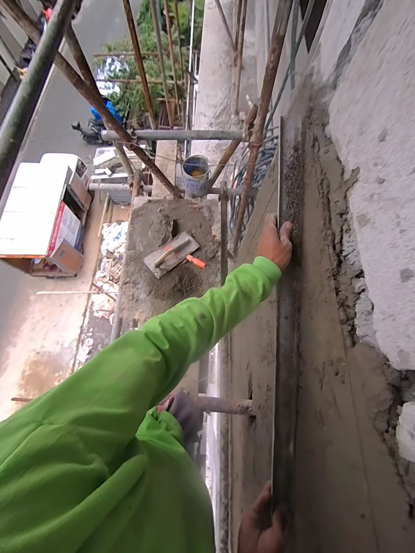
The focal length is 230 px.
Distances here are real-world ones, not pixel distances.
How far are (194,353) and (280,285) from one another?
0.665ft

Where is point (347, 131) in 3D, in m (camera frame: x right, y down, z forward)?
(0.195, -0.202, 0.325)

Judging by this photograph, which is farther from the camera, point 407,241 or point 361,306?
point 361,306

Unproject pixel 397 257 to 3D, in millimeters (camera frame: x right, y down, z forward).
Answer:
(194, -20, 236)

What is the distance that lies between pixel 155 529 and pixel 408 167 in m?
0.396

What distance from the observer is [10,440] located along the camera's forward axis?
148mm

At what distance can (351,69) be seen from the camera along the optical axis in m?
0.318

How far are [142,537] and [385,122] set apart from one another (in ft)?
1.460

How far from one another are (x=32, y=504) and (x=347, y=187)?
428 mm

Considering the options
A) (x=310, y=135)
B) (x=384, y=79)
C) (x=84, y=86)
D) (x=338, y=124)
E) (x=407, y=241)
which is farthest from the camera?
(x=84, y=86)

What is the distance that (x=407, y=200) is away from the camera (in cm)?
22.6

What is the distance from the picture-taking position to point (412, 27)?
225mm

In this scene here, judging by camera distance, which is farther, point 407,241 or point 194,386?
point 194,386

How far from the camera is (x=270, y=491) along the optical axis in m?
0.430

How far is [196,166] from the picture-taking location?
1493 millimetres

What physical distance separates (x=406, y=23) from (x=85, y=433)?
0.473m

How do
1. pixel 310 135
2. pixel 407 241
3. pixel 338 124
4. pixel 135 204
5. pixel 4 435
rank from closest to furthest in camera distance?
pixel 4 435 → pixel 407 241 → pixel 338 124 → pixel 310 135 → pixel 135 204

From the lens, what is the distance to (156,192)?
1583mm

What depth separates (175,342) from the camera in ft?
1.122

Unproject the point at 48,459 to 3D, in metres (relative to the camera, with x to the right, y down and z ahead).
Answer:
(-0.101, 0.116, 0.147)

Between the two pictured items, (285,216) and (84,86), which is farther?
(84,86)

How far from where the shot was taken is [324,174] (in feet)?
1.214

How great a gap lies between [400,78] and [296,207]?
0.670 feet
